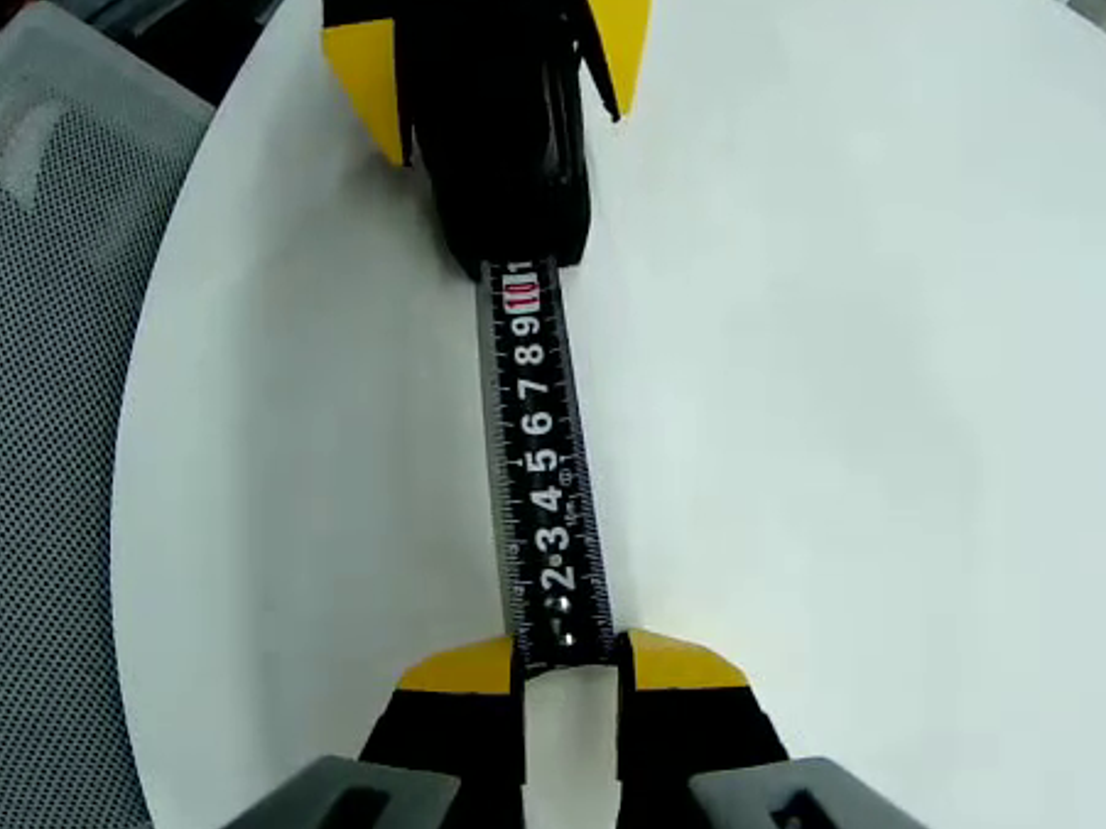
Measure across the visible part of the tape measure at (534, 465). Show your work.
True span ≈ 2.3 cm
Edges: (491, 472), (585, 458)
Span in the image = √((585 - 491)² + (472 - 458)²) = 95 px
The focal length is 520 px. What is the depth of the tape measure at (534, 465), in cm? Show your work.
Depth = focal length × true span / span in the image = 520 × 2.3 / 95 = 12.6 cm
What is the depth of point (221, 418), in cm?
15.3
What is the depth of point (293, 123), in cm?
20.4
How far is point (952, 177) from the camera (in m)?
0.176
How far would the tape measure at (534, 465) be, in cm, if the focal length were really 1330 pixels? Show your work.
Depth = focal length × true span / span in the image = 1330 × 2.3 / 95 = 32.2 cm
